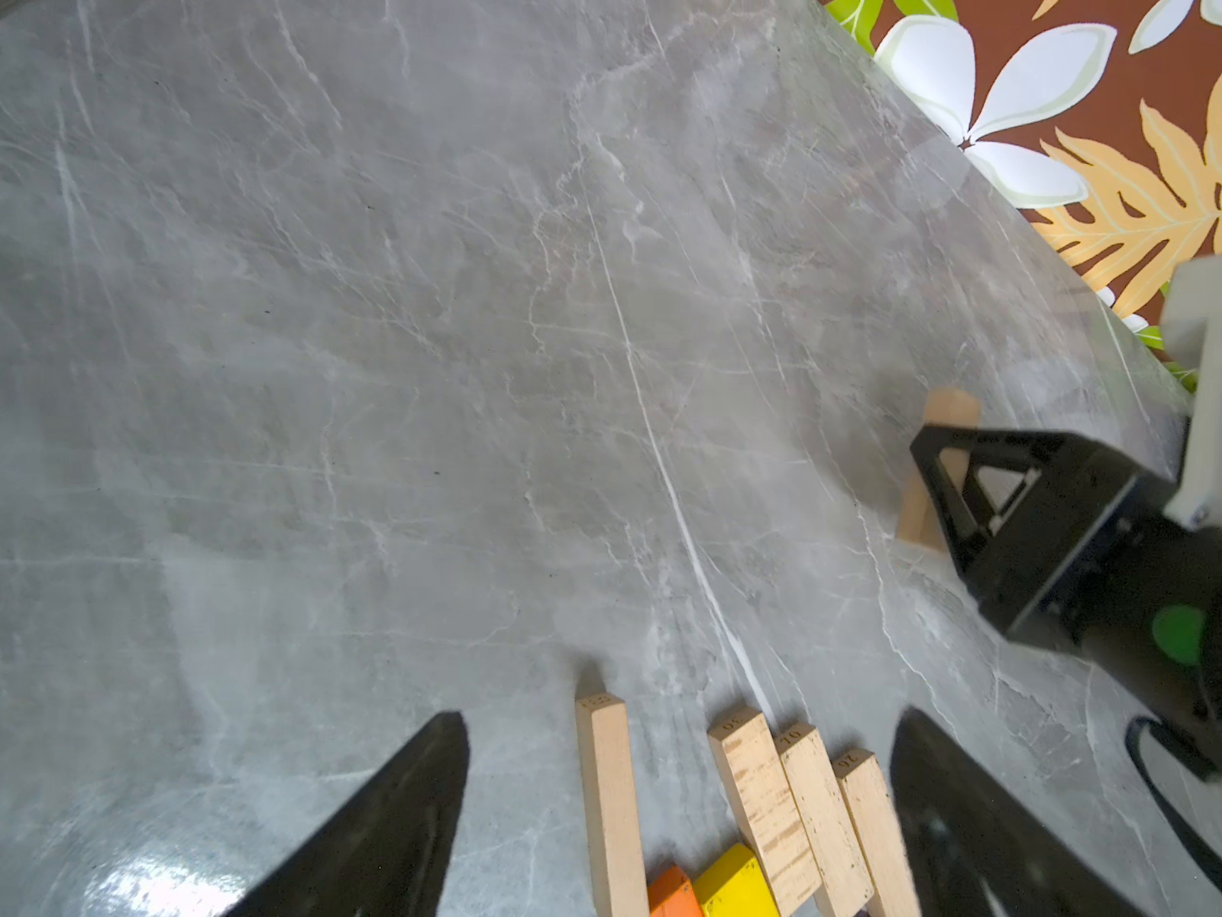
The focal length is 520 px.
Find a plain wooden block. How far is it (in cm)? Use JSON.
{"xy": [743, 750], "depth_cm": 23.0}
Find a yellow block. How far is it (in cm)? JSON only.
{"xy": [743, 886], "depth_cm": 21.7}
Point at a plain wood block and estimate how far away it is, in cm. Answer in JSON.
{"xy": [611, 800], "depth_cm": 19.5}
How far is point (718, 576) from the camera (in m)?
0.259
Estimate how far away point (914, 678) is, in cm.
29.7
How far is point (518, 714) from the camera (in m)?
0.207
